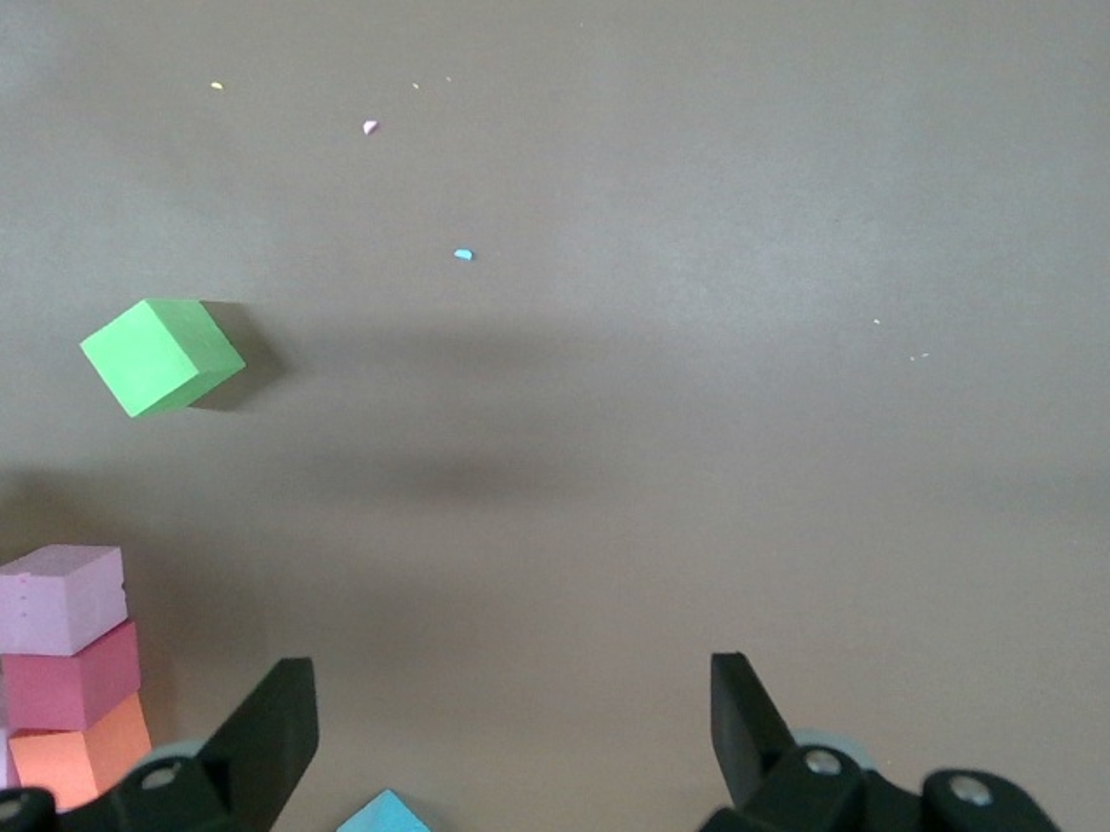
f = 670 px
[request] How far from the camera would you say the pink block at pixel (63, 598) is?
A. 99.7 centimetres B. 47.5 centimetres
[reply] B
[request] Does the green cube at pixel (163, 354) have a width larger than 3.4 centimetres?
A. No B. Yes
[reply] B
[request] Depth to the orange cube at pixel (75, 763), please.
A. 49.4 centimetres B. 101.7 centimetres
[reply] A
